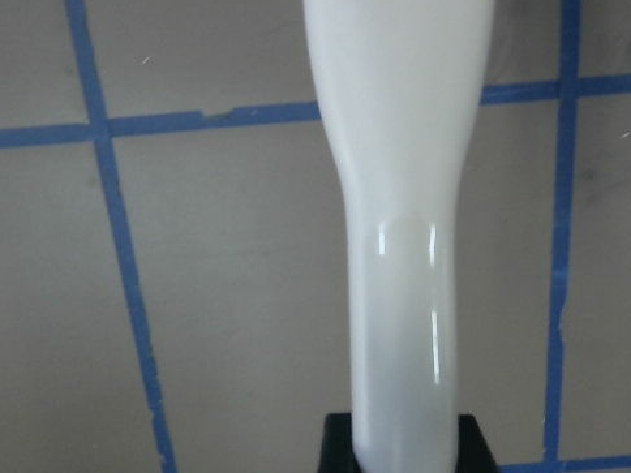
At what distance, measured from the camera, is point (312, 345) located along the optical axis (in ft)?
1.191

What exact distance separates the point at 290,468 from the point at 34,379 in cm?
16.7

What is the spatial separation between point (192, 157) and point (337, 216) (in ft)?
0.275

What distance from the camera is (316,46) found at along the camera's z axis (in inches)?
4.56

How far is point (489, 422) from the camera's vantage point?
37.4 centimetres

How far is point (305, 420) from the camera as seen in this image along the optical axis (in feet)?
1.250

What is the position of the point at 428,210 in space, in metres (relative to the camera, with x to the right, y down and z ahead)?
(0.022, -0.005, 0.115)

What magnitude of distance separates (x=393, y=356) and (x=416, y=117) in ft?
0.153

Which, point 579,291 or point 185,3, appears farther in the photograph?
point 579,291

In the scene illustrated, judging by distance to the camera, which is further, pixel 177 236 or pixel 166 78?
pixel 177 236

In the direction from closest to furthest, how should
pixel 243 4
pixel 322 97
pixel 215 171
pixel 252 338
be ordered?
pixel 322 97 < pixel 243 4 < pixel 215 171 < pixel 252 338

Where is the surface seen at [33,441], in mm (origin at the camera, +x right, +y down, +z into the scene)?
(-178, 130, 397)

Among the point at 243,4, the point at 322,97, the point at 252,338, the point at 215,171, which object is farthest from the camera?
the point at 252,338

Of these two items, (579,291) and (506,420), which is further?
(506,420)

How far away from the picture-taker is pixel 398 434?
0.122m

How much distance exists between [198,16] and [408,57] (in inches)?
8.76

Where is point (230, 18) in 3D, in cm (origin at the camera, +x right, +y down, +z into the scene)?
(-4.2, -10.8, 30.2)

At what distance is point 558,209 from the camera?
12.79 inches

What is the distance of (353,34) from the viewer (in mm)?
109

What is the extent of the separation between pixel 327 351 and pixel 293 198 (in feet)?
0.318

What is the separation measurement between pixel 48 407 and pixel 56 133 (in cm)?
17.4

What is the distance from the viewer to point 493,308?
1.140 feet

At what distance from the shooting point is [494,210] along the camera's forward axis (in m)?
0.327
